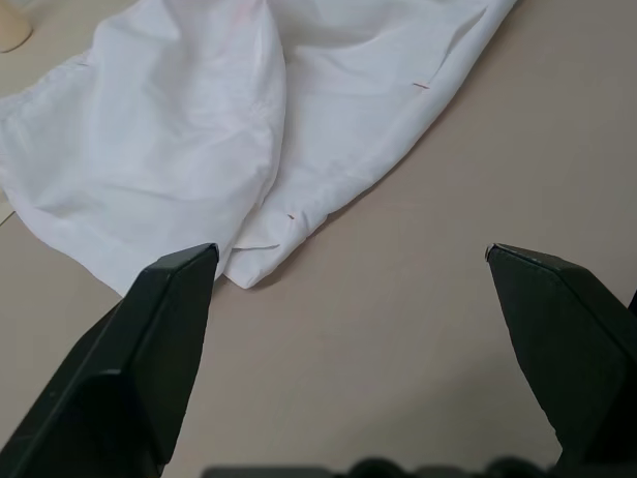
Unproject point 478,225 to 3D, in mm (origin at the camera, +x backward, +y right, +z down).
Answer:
(-204, 80, -7)

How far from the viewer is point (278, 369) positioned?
0.199 m

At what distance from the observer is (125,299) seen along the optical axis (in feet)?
0.223

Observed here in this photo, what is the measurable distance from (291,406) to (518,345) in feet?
0.410

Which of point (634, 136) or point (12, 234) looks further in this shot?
point (12, 234)

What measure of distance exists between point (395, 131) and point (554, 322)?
0.189 meters

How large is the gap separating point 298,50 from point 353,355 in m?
0.237

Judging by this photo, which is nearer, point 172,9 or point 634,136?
point 634,136

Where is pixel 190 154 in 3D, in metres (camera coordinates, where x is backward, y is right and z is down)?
(-0.268, -0.084, -0.056)

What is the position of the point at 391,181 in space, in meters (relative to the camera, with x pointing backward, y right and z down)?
(-0.233, 0.041, -0.033)

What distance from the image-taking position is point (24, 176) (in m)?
0.286

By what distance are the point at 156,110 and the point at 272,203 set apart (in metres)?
0.122

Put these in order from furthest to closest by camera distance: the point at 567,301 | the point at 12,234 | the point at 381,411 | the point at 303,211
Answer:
the point at 12,234, the point at 303,211, the point at 381,411, the point at 567,301

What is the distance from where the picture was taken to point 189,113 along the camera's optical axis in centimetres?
29.1

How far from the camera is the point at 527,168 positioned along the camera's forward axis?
0.695 feet

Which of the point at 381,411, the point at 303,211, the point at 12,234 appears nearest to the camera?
the point at 381,411

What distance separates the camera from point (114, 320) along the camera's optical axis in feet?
0.209

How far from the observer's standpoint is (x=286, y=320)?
0.211m

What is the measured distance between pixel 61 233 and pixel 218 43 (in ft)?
0.596

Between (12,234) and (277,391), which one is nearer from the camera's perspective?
(277,391)

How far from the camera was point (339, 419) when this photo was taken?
0.177m

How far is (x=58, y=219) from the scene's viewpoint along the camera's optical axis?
0.266 meters

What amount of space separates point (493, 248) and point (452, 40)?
221mm
